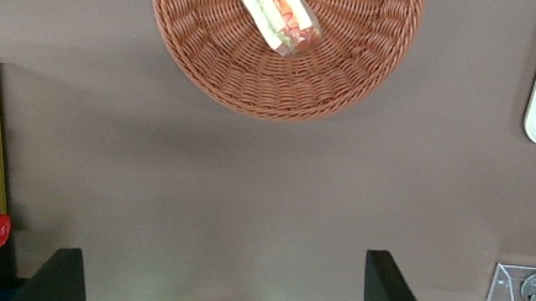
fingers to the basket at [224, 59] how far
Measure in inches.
17 in

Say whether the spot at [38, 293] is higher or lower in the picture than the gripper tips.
lower

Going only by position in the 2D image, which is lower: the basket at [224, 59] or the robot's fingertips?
the robot's fingertips

